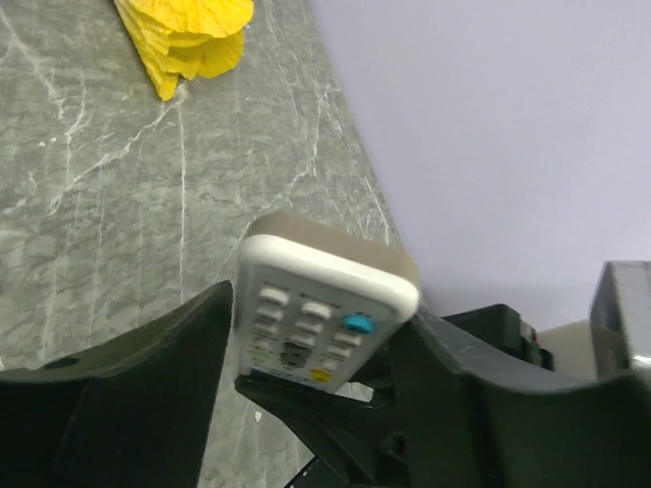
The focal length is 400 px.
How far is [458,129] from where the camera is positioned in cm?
67.6

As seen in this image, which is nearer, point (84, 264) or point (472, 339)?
point (472, 339)

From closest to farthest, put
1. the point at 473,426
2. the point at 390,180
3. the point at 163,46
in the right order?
1. the point at 473,426
2. the point at 163,46
3. the point at 390,180

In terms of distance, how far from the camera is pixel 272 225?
0.330 ft

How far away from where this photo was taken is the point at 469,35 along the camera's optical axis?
2.100 ft

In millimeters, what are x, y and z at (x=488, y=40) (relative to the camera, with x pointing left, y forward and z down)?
(-261, 626, -328)

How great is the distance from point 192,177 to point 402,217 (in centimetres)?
44.0

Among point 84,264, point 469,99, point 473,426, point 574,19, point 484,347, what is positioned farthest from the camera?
point 469,99

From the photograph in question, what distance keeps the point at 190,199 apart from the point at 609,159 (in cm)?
57.2

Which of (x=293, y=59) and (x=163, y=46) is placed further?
(x=293, y=59)

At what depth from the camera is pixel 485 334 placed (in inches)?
6.47

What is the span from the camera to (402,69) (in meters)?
0.714

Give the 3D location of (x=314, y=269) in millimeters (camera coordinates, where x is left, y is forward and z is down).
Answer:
(2, 98, 6)

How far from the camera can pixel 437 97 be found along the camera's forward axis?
68.7cm

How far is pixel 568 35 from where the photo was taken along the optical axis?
56.5cm

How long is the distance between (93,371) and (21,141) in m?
0.327

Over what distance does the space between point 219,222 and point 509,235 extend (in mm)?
479

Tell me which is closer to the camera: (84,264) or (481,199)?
(84,264)

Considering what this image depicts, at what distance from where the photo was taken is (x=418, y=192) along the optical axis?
0.737 m

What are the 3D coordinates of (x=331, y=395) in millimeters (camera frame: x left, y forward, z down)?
(-3, 173, 65)

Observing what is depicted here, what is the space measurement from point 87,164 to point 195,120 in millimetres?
143

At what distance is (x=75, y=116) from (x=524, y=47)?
611 mm

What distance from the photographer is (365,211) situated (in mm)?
669
